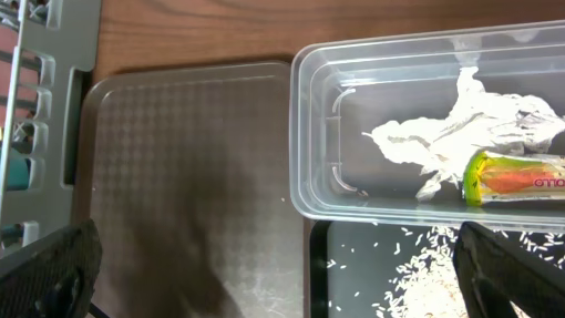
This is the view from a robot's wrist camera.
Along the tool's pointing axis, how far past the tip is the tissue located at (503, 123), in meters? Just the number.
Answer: 0.197
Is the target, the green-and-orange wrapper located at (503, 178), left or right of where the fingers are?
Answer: right
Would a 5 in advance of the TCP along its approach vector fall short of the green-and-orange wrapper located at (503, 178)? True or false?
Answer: True.
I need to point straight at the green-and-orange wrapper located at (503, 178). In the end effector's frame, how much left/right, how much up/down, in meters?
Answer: right 0.184, down 0.091
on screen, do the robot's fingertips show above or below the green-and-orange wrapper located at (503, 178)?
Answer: Below.
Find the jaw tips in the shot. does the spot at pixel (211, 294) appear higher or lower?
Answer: Lower.
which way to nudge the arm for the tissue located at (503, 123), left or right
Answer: right
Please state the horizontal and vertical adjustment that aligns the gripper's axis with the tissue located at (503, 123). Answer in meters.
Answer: right 0.190, down 0.054
